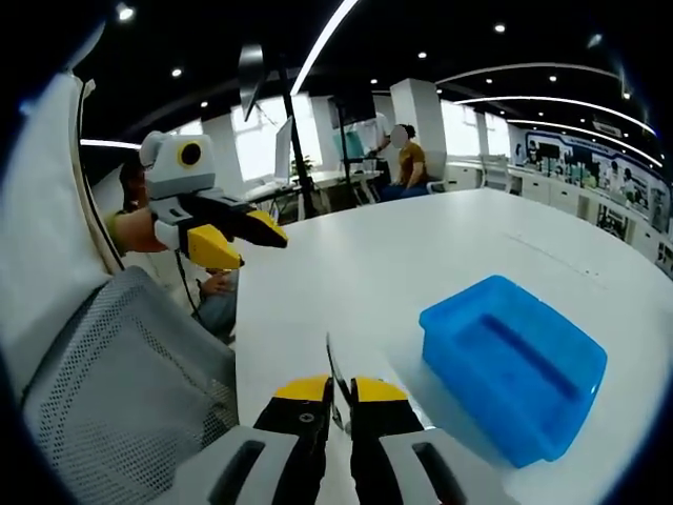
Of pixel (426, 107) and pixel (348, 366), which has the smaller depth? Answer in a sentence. That's pixel (348, 366).
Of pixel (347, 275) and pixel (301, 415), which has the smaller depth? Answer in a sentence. That's pixel (301, 415).
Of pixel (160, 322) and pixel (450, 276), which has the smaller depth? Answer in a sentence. That's pixel (160, 322).
